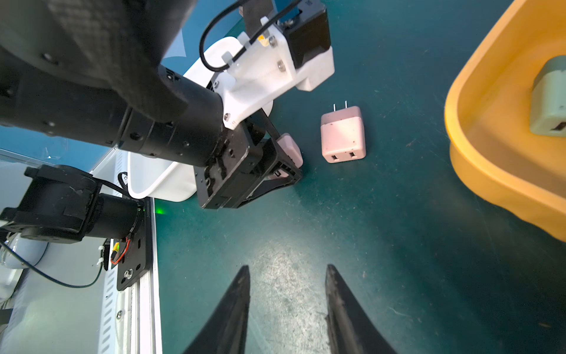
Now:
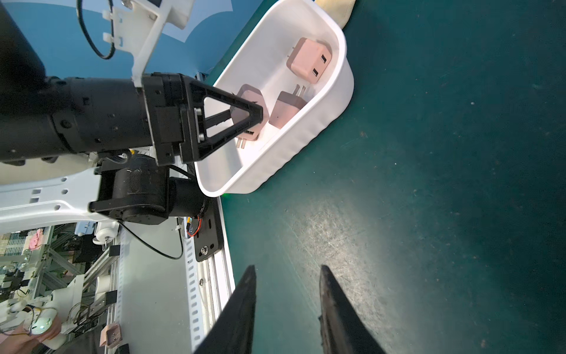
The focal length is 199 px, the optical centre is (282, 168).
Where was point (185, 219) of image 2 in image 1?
[111, 247]
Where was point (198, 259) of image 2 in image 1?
[119, 288]
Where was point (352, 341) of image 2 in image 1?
on the gripper
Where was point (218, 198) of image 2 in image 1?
[153, 217]
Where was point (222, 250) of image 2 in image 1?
[150, 272]
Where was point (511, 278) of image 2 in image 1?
[373, 219]
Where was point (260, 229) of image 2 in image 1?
[192, 236]
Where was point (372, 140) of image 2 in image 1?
hidden
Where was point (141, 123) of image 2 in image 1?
moved
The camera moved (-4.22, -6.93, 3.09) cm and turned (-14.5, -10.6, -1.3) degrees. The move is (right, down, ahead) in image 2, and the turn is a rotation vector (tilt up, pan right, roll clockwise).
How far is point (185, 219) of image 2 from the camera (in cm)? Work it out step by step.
Same point in image 1: (111, 247)
Lens distortion: small
Without the rotation = (111, 247) rotated by (14.5, 10.6, 1.3) degrees = (173, 184)
Disparity in y = 184 - 219 = -35 px
Pixels from centre = 184 - 168 = 16 px
Depth = (focal length * move down - pixels from centre * move ahead) / disparity = (199 * (-6.93) - 16 * 3.09) / (-35) = (-1379.07 - 49.44) / (-35) = -1428.51 / (-35) = 40.8 cm
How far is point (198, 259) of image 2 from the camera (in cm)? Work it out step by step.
Same point in image 1: (119, 288)
Lens distortion: small, but non-square pixels can throw off triangulation
Depth by eye: about 34.7 cm
